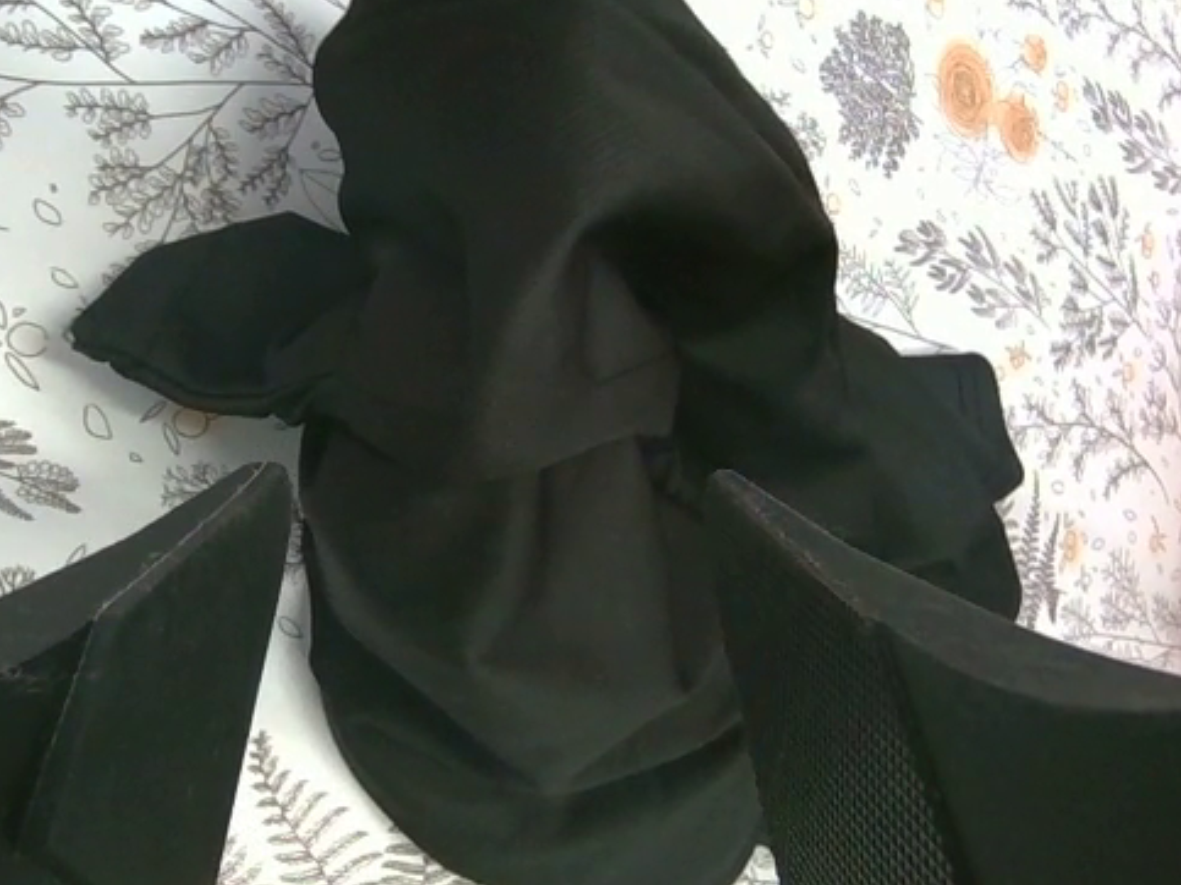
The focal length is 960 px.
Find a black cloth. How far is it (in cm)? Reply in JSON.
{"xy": [568, 316], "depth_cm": 17.1}
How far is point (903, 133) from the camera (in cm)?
37.6
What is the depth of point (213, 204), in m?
0.238
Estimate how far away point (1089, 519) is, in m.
0.445
